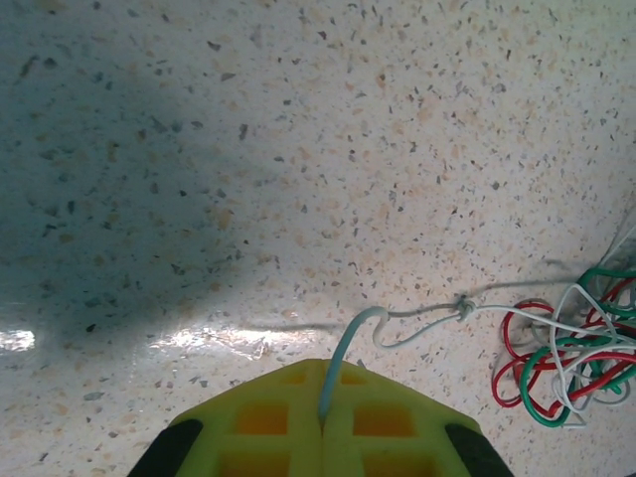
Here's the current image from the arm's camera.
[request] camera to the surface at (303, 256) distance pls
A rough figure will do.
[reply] 0.12 m from the camera.
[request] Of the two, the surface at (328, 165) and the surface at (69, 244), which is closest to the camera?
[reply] The nearer one is the surface at (69, 244).
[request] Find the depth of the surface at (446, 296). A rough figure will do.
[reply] That's 0.16 m.
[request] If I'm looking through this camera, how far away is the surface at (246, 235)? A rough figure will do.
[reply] 0.11 m.
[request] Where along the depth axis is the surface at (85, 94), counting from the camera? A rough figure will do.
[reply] Approximately 0.09 m.
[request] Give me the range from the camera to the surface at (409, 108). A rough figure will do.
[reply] The camera is 0.13 m from the surface at (409, 108).
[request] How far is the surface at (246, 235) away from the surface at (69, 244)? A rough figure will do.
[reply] Close to 0.04 m.
